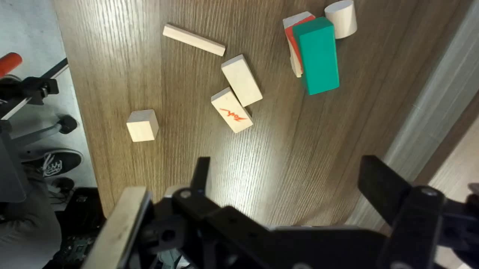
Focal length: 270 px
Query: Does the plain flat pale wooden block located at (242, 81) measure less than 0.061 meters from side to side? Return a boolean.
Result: true
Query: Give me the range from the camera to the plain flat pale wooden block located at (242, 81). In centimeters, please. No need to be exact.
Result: 34 centimeters
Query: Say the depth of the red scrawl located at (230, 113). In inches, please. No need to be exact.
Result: 14 inches
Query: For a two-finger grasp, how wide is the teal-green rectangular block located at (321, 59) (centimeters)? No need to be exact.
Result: 3 centimeters
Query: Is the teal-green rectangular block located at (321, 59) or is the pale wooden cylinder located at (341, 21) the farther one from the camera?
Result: the pale wooden cylinder
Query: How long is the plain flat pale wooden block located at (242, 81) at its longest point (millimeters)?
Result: 63 millimeters
